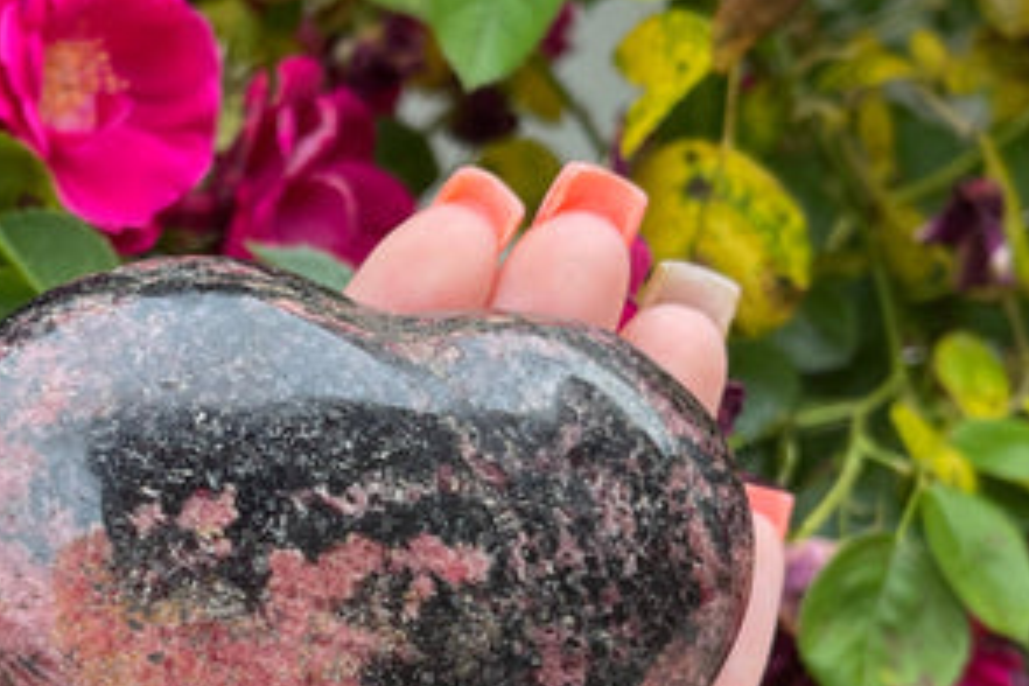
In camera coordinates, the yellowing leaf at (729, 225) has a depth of 0.433m.
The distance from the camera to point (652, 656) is 0.356m.
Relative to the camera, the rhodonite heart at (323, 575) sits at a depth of 0.337m.
